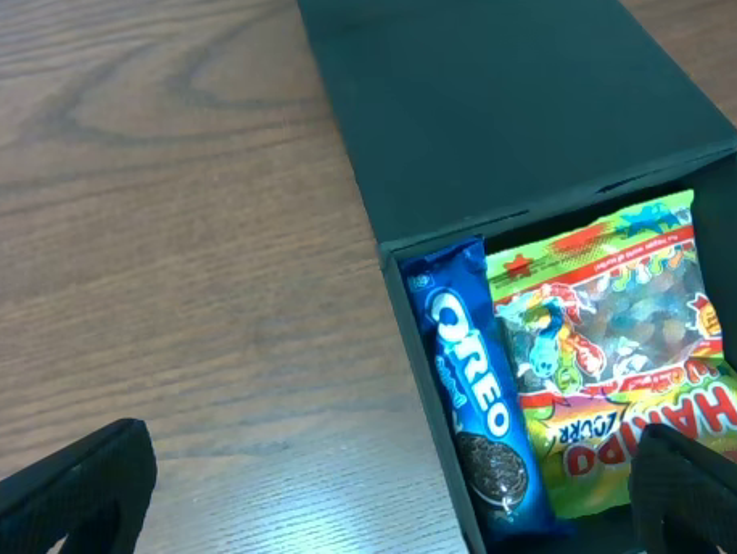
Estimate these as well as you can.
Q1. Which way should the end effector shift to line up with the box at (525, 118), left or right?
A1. Right

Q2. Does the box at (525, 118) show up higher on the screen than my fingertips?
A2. Yes

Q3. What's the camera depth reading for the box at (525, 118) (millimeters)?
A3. 297 millimeters

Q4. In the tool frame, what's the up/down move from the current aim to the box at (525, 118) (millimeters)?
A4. 16 millimeters up

